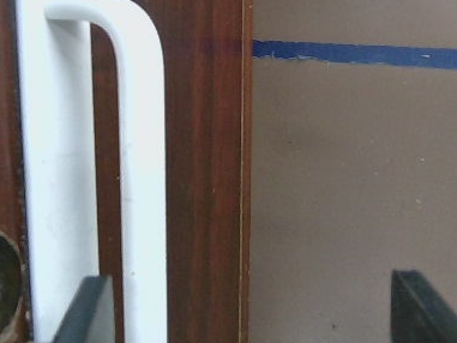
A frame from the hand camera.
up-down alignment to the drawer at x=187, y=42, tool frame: Up 70 millimeters
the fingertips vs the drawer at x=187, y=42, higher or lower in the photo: Lower
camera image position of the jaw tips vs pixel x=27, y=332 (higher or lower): Higher
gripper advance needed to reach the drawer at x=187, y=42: 87 millimeters
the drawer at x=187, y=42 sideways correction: Left 21 millimeters
